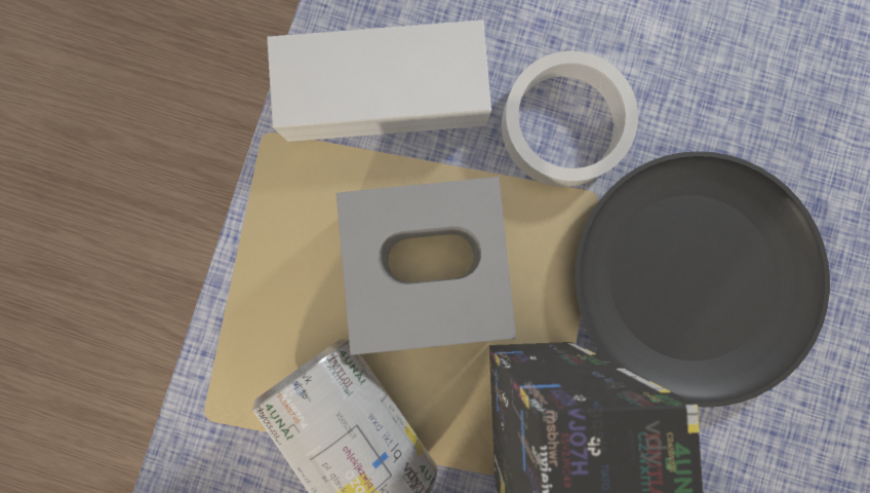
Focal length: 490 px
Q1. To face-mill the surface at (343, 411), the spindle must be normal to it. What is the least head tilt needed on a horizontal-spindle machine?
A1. Around 62 degrees

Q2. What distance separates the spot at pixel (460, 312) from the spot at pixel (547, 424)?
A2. Around 119mm

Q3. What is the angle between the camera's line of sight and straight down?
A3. Around 3 degrees

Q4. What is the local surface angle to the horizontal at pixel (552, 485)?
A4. Around 0 degrees

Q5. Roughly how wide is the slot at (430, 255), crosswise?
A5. Around 33mm

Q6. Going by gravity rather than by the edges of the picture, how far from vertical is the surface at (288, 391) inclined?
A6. Around 88 degrees

